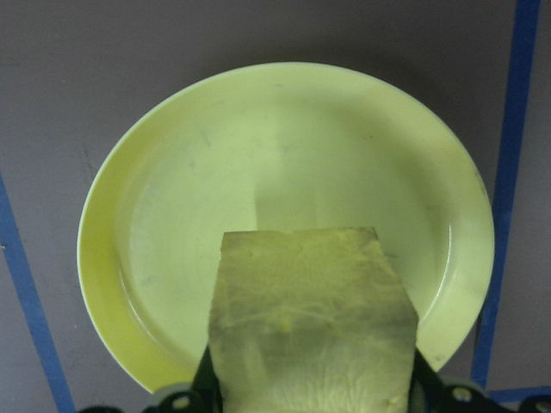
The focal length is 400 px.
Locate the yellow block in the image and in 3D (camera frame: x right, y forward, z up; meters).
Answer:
[311,327], at (0.009, 0.113, -0.034)

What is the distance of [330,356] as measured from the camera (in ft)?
0.38

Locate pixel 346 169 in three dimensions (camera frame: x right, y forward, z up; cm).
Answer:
(3.1, 18.1, 1.6)

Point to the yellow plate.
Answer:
(172, 215)

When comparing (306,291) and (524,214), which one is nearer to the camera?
(306,291)

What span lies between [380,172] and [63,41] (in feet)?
0.48

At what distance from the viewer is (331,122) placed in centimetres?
17.2

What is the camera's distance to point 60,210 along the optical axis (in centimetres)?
18.5

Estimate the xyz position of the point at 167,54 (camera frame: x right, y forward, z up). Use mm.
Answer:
(-46, 164, 63)

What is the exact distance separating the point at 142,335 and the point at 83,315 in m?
0.04

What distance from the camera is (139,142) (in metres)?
0.17

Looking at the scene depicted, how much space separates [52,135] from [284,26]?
110mm

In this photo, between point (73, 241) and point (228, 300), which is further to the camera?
point (73, 241)

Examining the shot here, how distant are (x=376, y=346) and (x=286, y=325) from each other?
27 mm

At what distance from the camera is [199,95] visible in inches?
6.28

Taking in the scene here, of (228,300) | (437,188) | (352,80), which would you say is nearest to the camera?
(228,300)

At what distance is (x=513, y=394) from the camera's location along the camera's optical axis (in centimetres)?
23.5

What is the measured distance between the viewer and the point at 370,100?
161 millimetres

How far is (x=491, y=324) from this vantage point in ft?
0.71
